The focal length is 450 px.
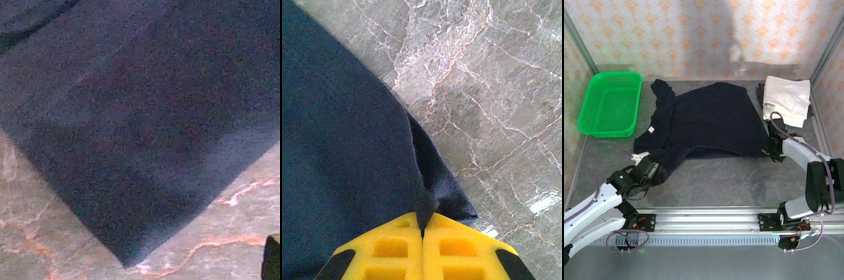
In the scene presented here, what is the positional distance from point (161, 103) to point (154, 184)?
0.028 meters

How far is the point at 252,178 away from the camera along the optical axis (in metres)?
0.170

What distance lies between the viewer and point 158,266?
0.535 ft

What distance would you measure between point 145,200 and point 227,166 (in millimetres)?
32

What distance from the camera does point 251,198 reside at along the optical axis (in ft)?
0.558

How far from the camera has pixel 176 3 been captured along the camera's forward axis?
0.518 ft

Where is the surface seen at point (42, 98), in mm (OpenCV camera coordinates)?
(-32, -14, 148)

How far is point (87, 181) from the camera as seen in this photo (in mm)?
153

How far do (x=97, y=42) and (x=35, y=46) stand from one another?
2.1 centimetres

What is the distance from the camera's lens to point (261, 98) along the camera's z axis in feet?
0.549

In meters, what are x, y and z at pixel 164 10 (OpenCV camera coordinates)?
(0.009, -0.046, 0.157)

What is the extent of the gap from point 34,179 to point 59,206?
0.041 ft

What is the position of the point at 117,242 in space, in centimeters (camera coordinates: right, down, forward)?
(-0.8, 3.4, 15.6)

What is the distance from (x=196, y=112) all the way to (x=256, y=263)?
0.196ft

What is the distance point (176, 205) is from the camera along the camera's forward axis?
16.1 centimetres

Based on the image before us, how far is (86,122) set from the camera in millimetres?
152

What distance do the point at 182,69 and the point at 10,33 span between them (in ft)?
0.200

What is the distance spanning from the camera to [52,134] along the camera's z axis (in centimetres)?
14.9
